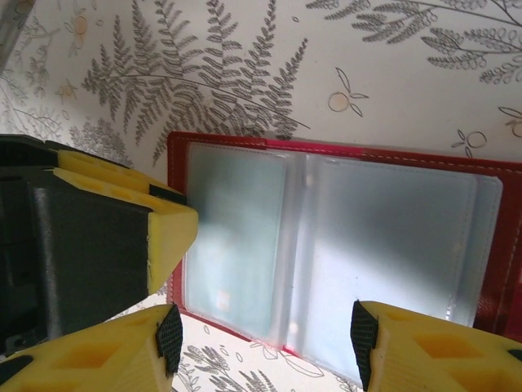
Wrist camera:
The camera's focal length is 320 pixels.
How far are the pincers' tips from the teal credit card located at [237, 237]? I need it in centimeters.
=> Around 7cm, I'd say.
